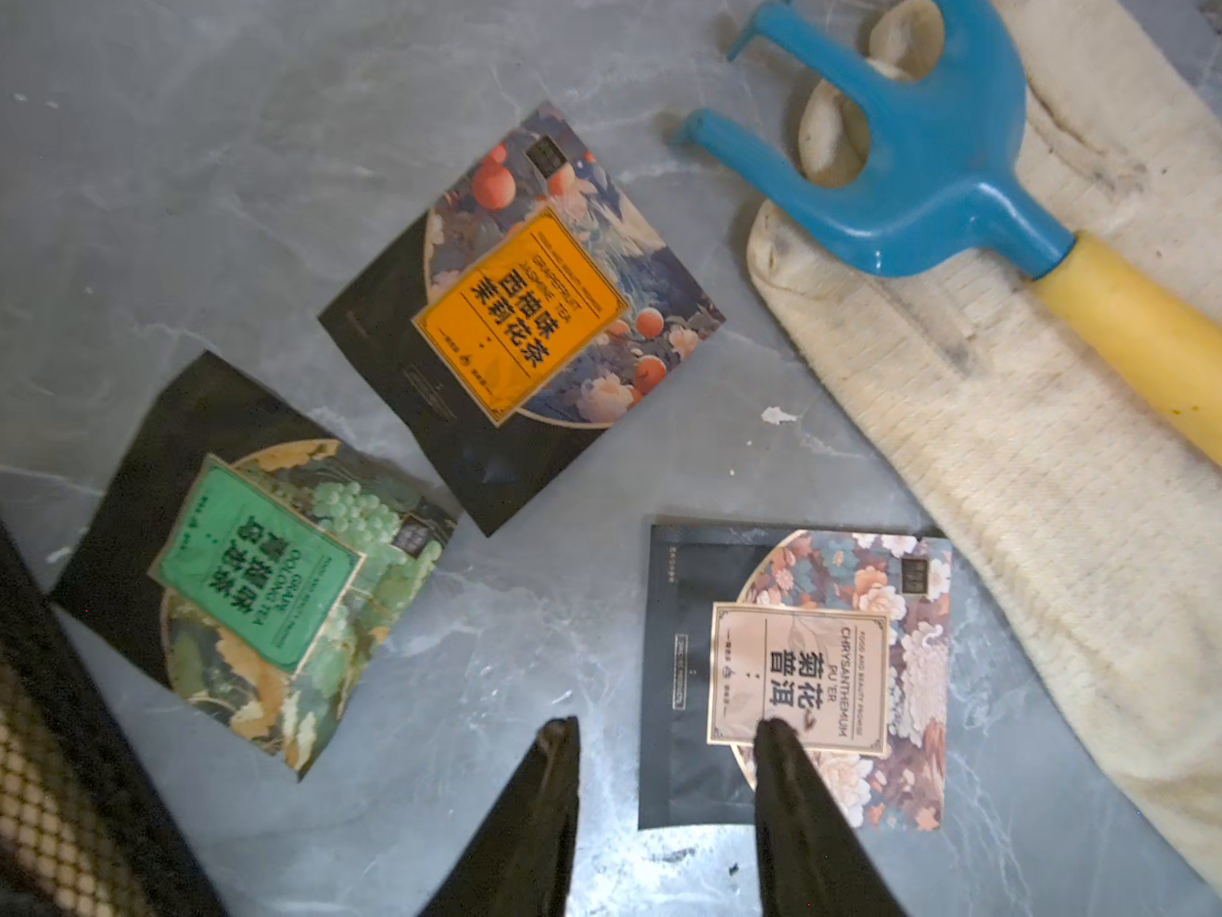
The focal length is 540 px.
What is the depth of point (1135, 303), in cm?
13.9
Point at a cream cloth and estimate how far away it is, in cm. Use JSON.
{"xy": [1076, 502], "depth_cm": 16.0}
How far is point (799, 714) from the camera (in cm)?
15.7
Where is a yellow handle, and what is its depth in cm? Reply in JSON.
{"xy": [1213, 384], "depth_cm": 13.9}
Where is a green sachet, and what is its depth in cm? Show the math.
Position in the image: (258, 565)
Endpoints: (115, 475), (380, 642)
Span in the image = √((380 - 115)² + (642 - 475)²) = 313 px
True span ≈ 8.9 cm
Distance from the camera = focal length · true span / span in the image = 540 · 8.9 / 313 = 15.4 cm
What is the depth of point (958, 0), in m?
0.139
